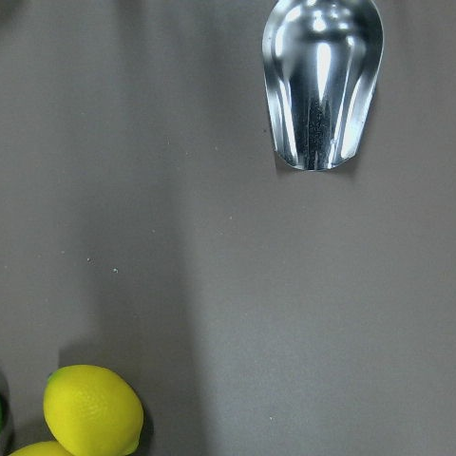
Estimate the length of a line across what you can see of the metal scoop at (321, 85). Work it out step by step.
Actual span ≈ 9.0 cm
Edge pixels: (266, 85), (374, 85)
Apparent span = 374 − 266 = 108 px
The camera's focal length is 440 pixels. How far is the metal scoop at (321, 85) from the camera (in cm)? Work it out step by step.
Distance = focal length × actual span / apparent span = 440 × 9.0 / 108 = 36.7 cm
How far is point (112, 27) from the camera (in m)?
0.395
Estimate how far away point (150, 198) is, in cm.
39.6
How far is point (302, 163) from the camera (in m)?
0.382
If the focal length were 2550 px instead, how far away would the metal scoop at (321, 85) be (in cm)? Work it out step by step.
Distance = focal length × actual span / apparent span = 2550 × 9.0 / 108 = 212.5 cm
